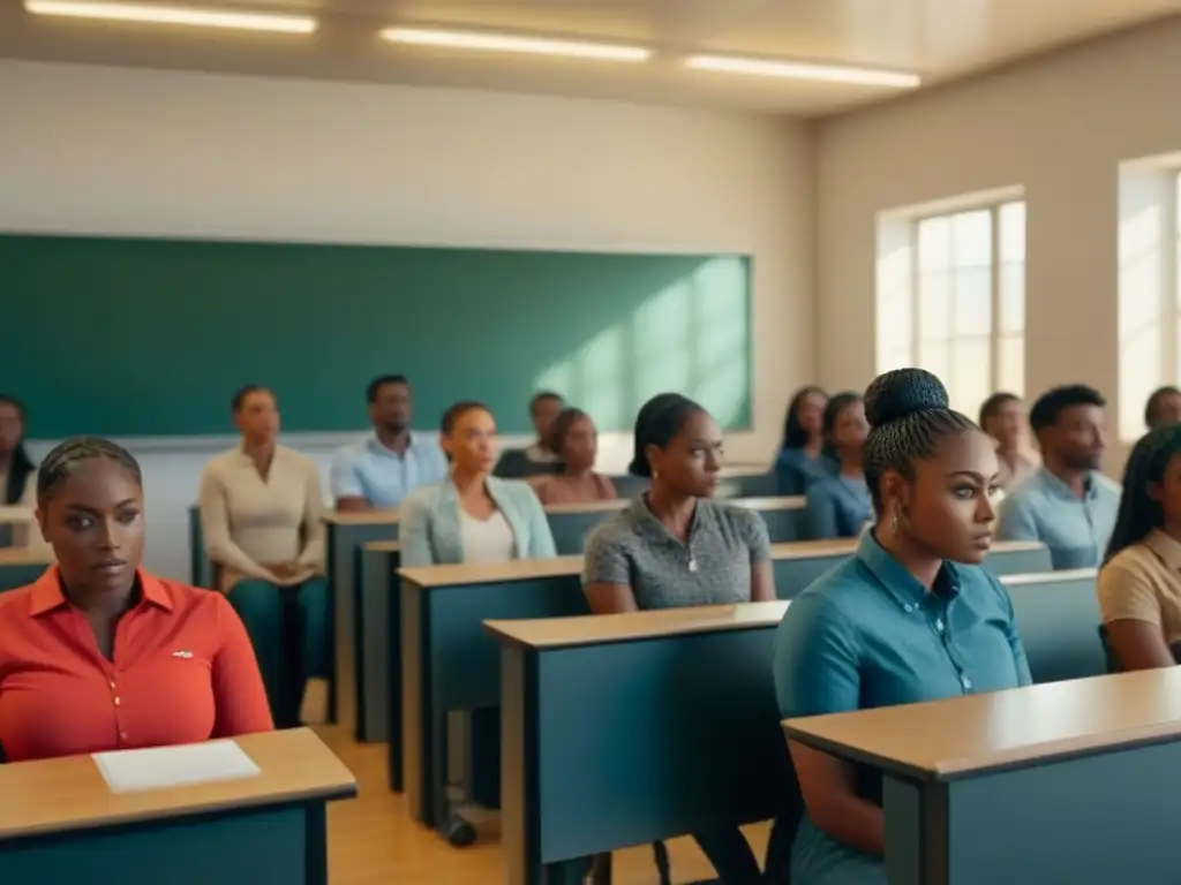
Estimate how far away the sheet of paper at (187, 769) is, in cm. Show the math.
Opposite edges: (100, 774), (252, 759)
Physical size ≈ 19.5 cm
Apparent size = √((252 - 100)² + (774 - 759)²) = 153 px
Focal length ≈ 1260 px
Distance from the camera = focal length · physical size / apparent size = 1260 · 19.5 / 153 = 160.6 cm
